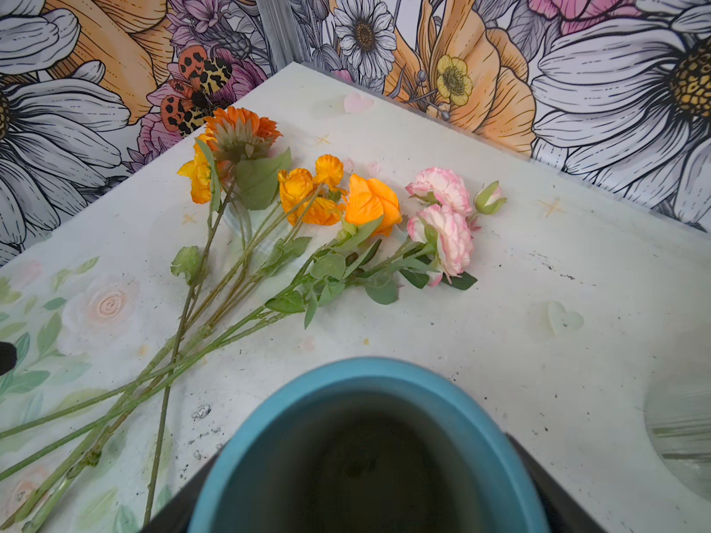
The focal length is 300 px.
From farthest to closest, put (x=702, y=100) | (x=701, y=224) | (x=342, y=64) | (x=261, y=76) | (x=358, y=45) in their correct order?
(x=261, y=76)
(x=342, y=64)
(x=358, y=45)
(x=701, y=224)
(x=702, y=100)

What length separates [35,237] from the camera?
0.482 m

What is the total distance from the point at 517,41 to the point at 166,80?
1.691 ft

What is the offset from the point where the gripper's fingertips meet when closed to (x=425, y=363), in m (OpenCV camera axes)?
(0.064, 0.033, 0.189)

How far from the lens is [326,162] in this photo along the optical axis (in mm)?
359

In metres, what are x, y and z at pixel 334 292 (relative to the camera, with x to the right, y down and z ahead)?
(-0.018, 0.023, 0.264)

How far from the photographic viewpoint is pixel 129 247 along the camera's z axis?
0.411 metres

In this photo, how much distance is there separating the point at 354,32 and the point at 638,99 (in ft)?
1.322

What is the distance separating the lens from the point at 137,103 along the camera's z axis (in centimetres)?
49.7

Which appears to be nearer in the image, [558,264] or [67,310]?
[558,264]

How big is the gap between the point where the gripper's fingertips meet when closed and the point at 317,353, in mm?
216

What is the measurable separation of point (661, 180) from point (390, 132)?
0.336 metres

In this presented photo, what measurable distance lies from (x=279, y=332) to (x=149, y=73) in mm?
448

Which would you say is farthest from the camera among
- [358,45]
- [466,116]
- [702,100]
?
[358,45]

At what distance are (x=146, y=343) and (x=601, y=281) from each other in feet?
1.606

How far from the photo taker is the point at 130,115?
1.631ft

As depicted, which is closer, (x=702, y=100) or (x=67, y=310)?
(x=702, y=100)

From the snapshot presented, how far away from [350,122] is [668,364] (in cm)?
47.1

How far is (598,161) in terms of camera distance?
1.185 ft

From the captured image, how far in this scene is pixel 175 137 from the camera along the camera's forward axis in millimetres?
557

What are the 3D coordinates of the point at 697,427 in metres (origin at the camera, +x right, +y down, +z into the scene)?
(0.244, 0.107, 0.193)

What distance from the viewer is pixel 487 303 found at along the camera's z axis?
30.2cm

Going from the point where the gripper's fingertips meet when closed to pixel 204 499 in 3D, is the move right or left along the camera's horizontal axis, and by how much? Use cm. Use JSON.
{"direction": "left", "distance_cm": 3.9}

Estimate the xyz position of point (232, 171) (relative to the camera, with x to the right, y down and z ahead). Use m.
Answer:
(-0.160, -0.115, 0.408)

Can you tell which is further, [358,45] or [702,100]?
[358,45]

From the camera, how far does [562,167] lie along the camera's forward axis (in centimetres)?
39.6

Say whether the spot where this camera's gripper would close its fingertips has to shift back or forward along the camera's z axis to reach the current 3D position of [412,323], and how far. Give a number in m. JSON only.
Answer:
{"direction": "forward", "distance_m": 0.211}
